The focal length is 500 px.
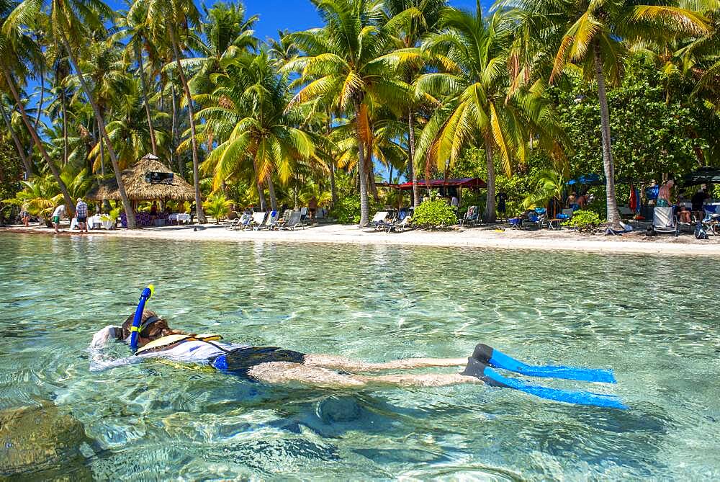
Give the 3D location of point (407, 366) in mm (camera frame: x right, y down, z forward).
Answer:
(394, 1030, 4141)

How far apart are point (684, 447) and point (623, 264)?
8.61m

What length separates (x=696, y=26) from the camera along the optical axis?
13328 millimetres

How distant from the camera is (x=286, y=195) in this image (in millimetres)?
36719

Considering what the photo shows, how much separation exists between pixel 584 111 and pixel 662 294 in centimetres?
1387

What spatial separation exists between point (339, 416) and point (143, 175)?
1130 inches

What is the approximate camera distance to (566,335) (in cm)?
560

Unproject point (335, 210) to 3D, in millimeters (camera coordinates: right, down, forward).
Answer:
(-1304, -1674, 27234)

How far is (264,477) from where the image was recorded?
288cm

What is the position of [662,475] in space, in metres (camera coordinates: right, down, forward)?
(1.68, 1.30, 2.79)

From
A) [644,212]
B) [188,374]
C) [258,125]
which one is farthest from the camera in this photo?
[258,125]

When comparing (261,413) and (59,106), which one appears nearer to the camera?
(261,413)

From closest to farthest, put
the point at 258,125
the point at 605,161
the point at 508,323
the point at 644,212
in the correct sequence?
the point at 508,323 < the point at 605,161 < the point at 644,212 < the point at 258,125

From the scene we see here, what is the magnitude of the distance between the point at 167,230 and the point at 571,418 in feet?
79.7

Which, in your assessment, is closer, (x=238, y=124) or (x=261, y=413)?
(x=261, y=413)

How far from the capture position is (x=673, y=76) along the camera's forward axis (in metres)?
23.0

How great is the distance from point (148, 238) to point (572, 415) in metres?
21.3

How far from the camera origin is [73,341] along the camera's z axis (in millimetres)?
5594

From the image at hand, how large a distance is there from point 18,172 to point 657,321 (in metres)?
47.4

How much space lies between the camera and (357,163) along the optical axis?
33.1 meters

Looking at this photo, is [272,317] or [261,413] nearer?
[261,413]

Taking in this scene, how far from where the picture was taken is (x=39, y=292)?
8672mm

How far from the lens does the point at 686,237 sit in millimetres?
14148
